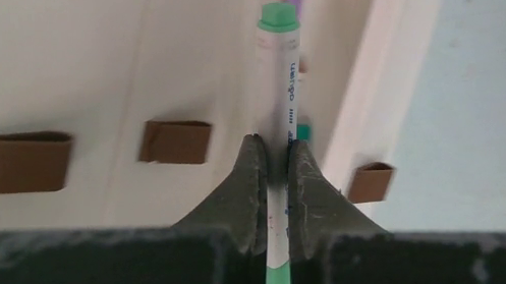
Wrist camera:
Question: In 3D, how far are the fingertips from the white marker at pixel (276, 114)? I need it in cm. Leave out the unit.
Answer: 2.5

